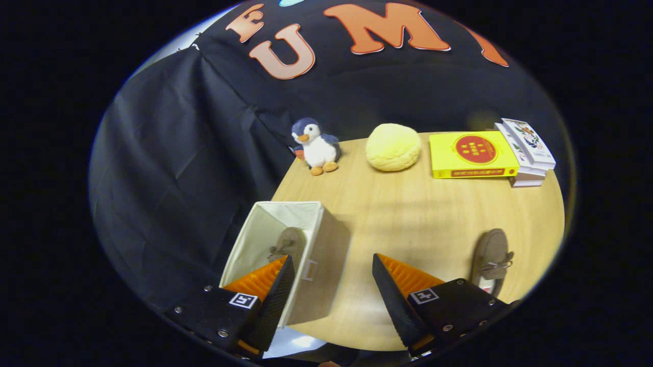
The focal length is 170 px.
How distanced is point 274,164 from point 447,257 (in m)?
1.04

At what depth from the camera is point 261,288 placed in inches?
3.40

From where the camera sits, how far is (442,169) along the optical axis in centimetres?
36.2

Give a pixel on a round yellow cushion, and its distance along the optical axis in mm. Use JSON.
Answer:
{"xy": [393, 147], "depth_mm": 407}

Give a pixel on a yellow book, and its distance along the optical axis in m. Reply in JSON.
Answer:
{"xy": [472, 154], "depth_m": 0.324}

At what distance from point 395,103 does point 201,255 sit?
46.68 inches

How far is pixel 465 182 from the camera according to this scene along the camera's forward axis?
34.1 centimetres

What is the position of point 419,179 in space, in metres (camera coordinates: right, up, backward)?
(0.244, 0.034, -0.420)

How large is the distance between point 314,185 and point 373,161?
0.24 m

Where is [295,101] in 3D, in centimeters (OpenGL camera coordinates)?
(-17.6, 49.9, -70.1)

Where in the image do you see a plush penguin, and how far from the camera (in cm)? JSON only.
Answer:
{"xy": [316, 146], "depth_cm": 55.6}

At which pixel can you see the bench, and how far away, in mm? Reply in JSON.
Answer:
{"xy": [419, 213], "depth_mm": 362}

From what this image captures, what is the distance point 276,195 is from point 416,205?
21.10 inches

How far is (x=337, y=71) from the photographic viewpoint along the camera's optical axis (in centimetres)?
48.8

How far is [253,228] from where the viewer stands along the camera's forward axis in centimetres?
36.3

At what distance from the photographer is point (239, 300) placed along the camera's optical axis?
6.2cm

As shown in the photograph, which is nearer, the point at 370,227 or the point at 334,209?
the point at 370,227

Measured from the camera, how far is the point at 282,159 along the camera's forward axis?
1.03 m

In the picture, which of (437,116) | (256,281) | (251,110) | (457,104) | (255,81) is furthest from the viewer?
(251,110)

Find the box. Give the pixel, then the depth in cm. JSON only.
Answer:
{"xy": [326, 245], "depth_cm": 28.4}

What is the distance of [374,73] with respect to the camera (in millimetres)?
445

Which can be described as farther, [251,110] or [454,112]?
[251,110]
